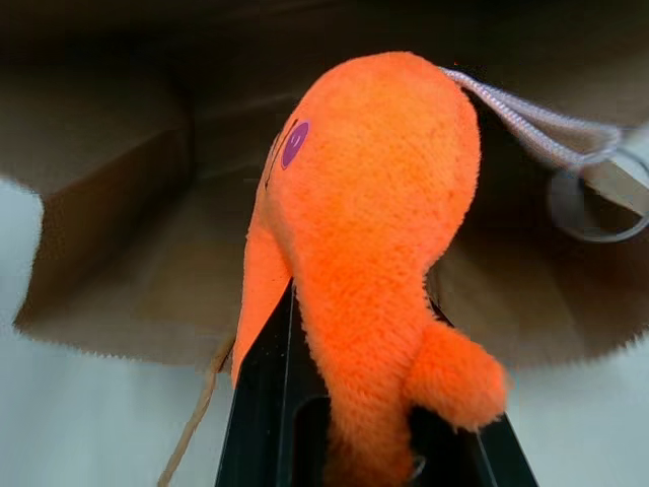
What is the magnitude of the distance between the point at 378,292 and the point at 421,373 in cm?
1.3

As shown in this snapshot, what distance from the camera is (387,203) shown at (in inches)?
2.56

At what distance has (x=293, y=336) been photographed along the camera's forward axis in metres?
0.065

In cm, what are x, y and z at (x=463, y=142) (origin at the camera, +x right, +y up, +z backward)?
(2.6, 1.8, -7.3)

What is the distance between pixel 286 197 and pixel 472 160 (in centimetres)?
3.6

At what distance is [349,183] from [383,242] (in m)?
0.012

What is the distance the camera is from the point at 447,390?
0.173 ft

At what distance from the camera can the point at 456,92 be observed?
77mm

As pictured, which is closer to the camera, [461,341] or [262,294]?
[461,341]

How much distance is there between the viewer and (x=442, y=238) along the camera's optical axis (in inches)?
2.74

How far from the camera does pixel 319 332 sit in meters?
0.061

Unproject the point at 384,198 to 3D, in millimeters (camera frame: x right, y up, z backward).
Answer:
(11, 7, -65)

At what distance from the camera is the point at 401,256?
0.062m

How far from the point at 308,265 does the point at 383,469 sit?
3.3 centimetres

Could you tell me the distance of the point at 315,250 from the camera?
0.215ft

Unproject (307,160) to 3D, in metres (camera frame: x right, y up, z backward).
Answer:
(-0.002, 0.016, -0.076)

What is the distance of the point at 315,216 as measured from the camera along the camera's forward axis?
0.223 ft

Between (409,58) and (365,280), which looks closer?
(365,280)
